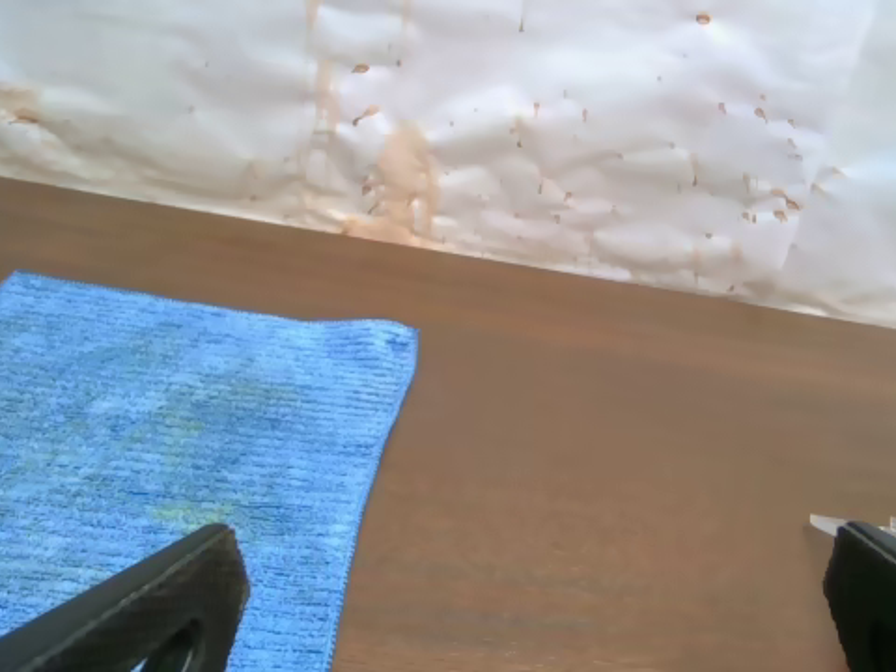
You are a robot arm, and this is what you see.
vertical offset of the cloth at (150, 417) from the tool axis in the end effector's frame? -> down: 0.116 meters
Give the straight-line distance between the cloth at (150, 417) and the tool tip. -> 0.318 meters
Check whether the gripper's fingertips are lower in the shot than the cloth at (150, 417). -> yes
